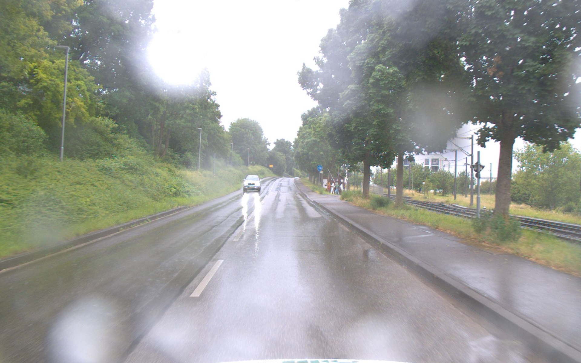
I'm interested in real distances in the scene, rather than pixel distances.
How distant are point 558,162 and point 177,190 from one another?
57.8 metres

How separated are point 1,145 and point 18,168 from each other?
8342mm

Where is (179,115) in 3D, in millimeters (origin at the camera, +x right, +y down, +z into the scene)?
(-13093, -6772, 55321)

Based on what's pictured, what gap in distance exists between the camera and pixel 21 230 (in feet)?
35.8

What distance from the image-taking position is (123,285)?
716 cm

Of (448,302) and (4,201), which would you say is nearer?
(448,302)

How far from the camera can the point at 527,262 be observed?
8.35 meters

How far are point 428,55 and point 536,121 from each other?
294 centimetres

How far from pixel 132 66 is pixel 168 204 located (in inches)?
605

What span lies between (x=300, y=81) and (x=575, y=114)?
21517 millimetres

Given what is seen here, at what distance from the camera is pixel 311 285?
284 inches

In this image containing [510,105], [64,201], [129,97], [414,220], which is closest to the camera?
[510,105]

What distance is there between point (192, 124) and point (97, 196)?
3858 cm

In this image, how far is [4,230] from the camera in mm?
10212

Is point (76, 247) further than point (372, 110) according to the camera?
No

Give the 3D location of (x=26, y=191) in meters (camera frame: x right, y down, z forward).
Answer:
(-7.19, 0.34, 13.05)

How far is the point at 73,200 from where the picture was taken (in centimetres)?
1478

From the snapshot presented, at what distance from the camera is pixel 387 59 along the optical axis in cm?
1177

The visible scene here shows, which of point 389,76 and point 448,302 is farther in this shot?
point 389,76

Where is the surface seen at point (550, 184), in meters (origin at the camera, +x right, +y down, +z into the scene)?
(35.82, 0.76, 68.55)

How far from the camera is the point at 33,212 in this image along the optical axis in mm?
11954

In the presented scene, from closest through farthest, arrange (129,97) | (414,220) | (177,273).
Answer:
(177,273)
(414,220)
(129,97)

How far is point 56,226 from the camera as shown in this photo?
12.4 meters
